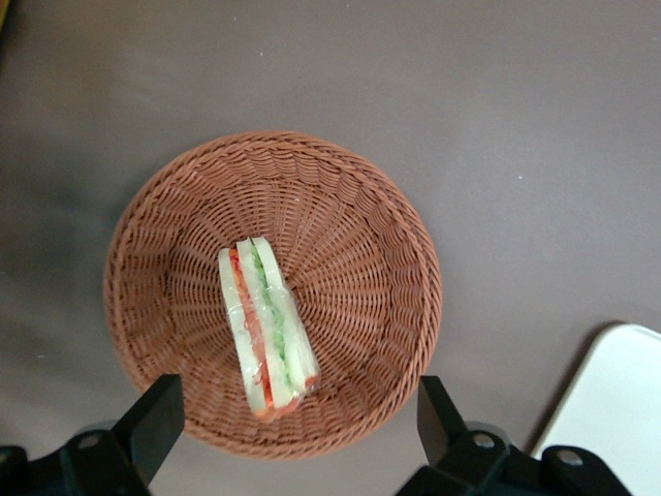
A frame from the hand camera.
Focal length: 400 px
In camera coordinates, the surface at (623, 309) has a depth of 0.397 metres.
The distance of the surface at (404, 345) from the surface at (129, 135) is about 0.322 metres.
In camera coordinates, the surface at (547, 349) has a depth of 0.405 metres.
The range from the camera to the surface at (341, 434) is 0.361 metres.
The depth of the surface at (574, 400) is 0.408 metres.
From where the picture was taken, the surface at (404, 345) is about 0.363 metres away.
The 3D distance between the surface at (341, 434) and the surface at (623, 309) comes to 0.304 metres.
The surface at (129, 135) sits 0.376 metres from the camera.
